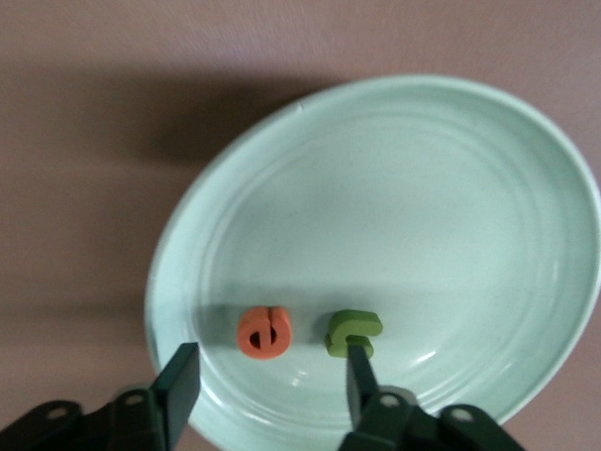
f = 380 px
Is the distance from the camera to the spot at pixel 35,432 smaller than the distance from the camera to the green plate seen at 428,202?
yes
